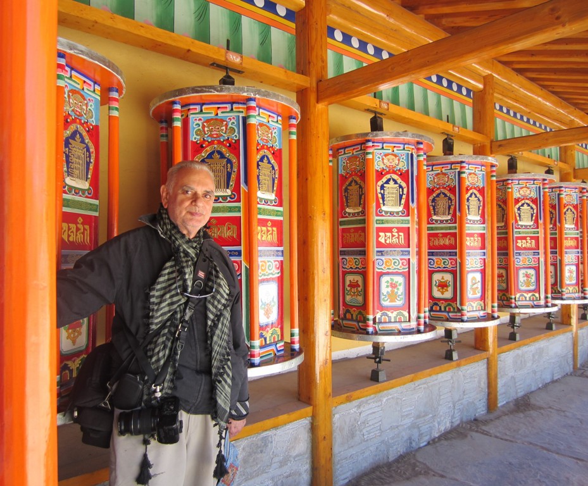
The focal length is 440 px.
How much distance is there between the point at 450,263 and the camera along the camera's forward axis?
367cm

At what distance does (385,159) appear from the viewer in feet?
10.00

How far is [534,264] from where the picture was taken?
4.57 metres

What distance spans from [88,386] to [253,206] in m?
1.08

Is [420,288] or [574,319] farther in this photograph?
[574,319]

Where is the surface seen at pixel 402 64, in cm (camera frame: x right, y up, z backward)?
(57, 94, -233)

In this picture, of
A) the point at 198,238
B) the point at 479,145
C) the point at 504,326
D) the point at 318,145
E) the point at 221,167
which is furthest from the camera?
the point at 504,326

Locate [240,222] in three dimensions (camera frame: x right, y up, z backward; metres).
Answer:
(-0.26, 0.10, -2.18)

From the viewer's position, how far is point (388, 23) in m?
3.48

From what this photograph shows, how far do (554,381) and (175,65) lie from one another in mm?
5423

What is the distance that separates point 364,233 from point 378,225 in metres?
0.11

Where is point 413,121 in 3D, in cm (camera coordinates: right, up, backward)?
(96, 98, -358)

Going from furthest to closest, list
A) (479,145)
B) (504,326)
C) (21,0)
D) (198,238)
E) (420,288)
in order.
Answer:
(504,326) → (479,145) → (420,288) → (198,238) → (21,0)

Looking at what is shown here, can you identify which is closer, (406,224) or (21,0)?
(21,0)

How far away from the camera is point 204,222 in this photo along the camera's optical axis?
64.3 inches

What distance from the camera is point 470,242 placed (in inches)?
146

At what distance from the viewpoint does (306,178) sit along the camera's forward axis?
2664 millimetres

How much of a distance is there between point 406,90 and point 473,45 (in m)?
2.10

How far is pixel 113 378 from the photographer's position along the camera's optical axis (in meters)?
1.43

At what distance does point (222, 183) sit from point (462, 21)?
2.83m

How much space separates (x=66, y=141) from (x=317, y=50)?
1.68m

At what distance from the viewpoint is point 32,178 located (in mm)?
791
